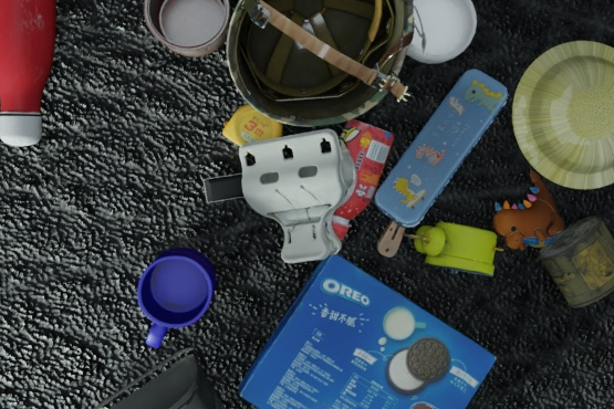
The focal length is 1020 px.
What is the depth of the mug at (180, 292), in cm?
114.1
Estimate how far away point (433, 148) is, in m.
1.171
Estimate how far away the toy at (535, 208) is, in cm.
122.0
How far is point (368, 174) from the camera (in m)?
1.155
